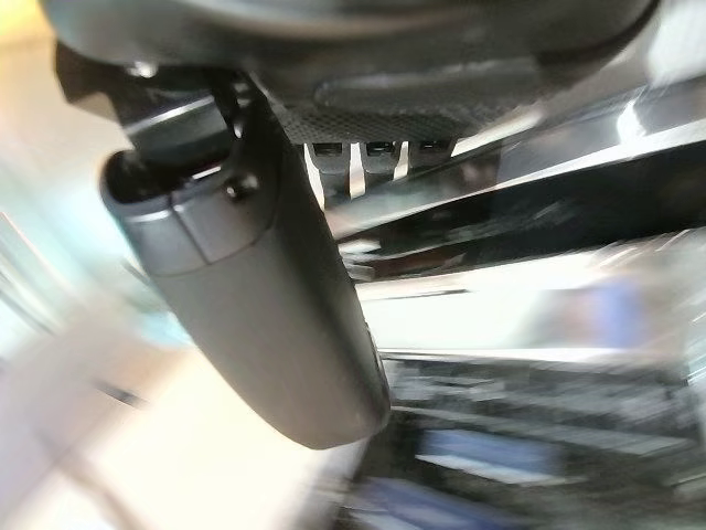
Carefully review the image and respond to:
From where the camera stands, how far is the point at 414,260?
163mm

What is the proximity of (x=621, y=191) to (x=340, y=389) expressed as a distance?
0.408 feet

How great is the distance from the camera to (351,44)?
44 millimetres

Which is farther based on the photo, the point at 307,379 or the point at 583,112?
the point at 583,112

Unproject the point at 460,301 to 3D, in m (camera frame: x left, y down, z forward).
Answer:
(-0.055, 0.013, 0.170)

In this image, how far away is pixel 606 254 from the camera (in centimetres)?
13.9

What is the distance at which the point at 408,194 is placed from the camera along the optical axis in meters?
0.144

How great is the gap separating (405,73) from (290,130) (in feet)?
0.112

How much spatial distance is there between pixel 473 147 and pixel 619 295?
94 millimetres

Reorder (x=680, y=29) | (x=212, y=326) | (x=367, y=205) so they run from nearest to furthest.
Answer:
(x=212, y=326)
(x=680, y=29)
(x=367, y=205)

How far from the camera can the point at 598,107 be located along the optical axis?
0.369ft

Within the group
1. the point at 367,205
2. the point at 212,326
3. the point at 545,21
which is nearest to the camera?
the point at 545,21

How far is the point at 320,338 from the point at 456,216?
0.106m

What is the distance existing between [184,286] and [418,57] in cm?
5.3

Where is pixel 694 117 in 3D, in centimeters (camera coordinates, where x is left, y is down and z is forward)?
(-10.9, -5.1, 10.5)

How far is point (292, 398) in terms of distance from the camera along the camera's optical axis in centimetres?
7.5

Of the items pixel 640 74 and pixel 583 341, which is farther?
pixel 583 341

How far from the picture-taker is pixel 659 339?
0.154 meters

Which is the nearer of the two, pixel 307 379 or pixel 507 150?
pixel 307 379

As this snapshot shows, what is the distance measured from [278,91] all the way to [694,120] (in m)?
0.133

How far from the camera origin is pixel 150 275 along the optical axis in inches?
2.53

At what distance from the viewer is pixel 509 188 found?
134 mm

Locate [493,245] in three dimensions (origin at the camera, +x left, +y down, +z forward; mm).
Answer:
(-63, -13, 149)
